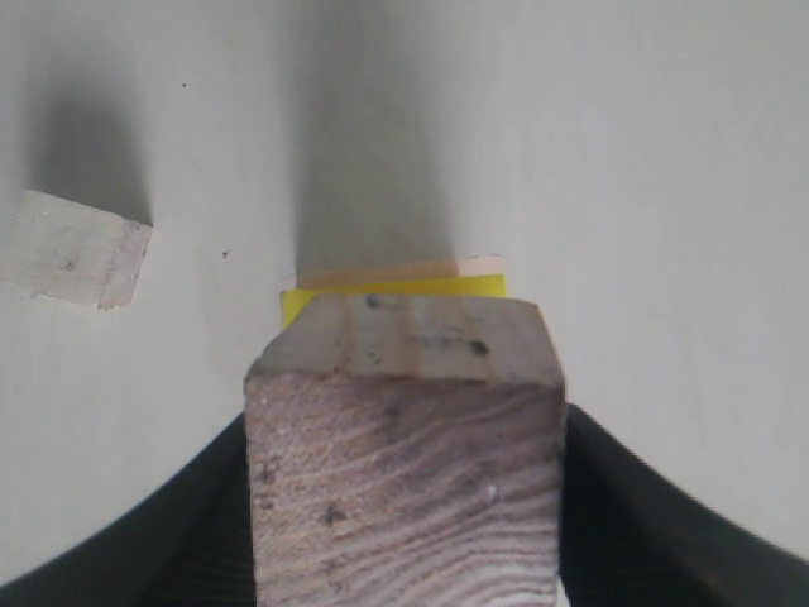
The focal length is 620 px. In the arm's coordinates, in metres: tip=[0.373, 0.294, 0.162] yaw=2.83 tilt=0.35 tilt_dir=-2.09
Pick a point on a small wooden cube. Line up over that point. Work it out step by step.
Small wooden cube: pixel (71, 252)
Where the gripper would land: (369, 339)
Error right in the image ≈ -0.122 m
Error up in the image ≈ 0.039 m
Image right, in the arm's axes = (cos(yaw), sin(yaw)) = (cos(2.83), sin(2.83)) = (-0.952, 0.307)
Image up, in the arm's axes = (-sin(yaw), cos(yaw)) = (-0.307, -0.952)
Move = error right × image right + error up × image up = -0.122 × (-0.952, 0.307) + 0.039 × (-0.307, -0.952) = (0.104, -0.075) m
Goal = tip + move = (0.373, 0.294) + (0.104, -0.075) = (0.477, 0.219) m
Distance to move = √(0.104² + (-0.075)²) = 0.128 m
Lined up already (within 0.02 m)? 0.128 ≥ 0.02, so no
